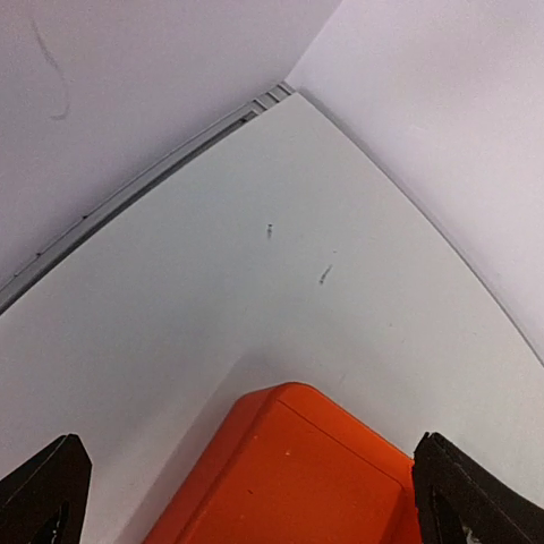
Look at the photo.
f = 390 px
Centering the claw on the orange tray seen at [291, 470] means moving it 30 millimetres right and 152 millimetres down.
The orange tray lies ahead of the gripper tips, along the gripper axis, by 102 millimetres.
